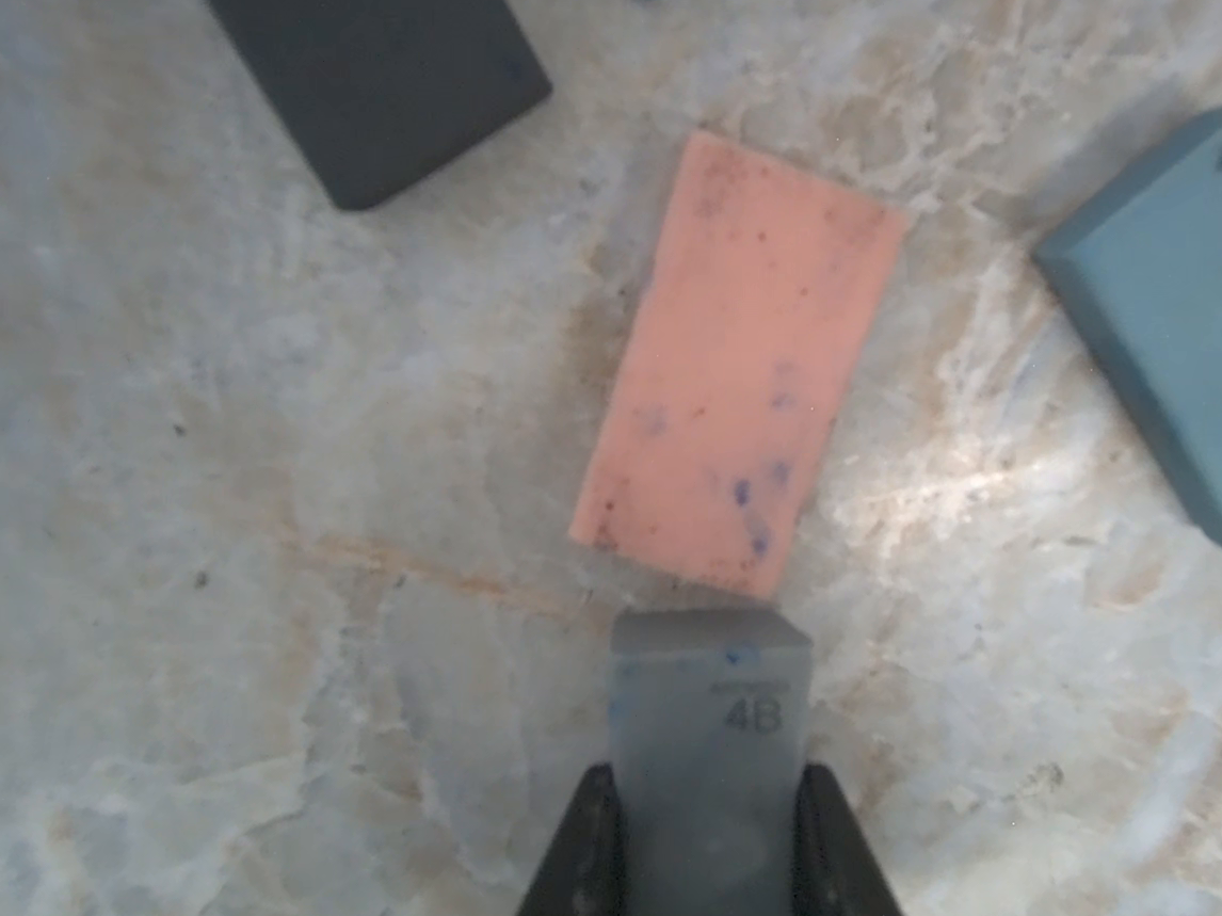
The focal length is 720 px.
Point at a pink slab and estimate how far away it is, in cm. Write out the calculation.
Pixel: (738, 368)
Endpoints: (656, 569), (802, 169)
Apparent span = sqrt((802 - 656)^2 + (569 - 169)^2) = 426 px
Real span ≈ 4.4 cm
Distance from the camera = focal length * real span / apparent span = 720 * 4.4 / 426 = 7.4 cm
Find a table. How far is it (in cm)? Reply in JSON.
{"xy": [33, 513], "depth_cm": 8.5}
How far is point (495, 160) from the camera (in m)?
0.080
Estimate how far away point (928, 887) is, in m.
0.105
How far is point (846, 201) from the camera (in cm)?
7.5
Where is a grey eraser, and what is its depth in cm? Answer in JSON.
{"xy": [705, 689], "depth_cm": 8.4}
